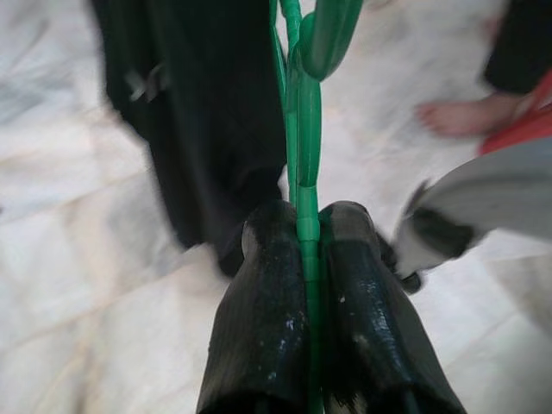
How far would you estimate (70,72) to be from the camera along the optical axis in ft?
2.728

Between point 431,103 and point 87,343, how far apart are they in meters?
0.953

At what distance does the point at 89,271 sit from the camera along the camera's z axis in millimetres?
734

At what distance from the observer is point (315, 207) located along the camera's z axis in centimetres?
8.1

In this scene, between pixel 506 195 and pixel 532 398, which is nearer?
pixel 506 195

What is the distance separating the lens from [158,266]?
740 millimetres

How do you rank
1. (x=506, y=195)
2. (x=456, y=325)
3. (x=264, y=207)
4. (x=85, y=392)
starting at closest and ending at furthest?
1. (x=264, y=207)
2. (x=506, y=195)
3. (x=85, y=392)
4. (x=456, y=325)

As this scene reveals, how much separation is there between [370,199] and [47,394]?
2.548ft

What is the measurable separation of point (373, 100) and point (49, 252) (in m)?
0.825

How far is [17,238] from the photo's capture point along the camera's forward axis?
75.4 centimetres

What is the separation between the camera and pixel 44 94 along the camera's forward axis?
818 millimetres

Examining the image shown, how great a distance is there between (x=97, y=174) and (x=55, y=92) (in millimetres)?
230

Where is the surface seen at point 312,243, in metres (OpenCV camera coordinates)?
(0.008, 0.007, 0.077)

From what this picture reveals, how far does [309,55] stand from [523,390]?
994 millimetres

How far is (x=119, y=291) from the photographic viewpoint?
2.373ft

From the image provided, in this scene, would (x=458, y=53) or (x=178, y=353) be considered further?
(x=458, y=53)

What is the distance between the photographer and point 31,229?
76.1cm

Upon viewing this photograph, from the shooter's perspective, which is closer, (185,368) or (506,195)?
(506,195)

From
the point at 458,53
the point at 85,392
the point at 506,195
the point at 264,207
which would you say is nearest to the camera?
the point at 264,207

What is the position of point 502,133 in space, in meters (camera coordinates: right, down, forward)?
(0.548, -0.190, 0.847)

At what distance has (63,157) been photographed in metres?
0.798

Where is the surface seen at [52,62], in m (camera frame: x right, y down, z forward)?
(-0.543, -0.358, 0.833)

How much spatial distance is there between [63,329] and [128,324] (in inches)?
5.06
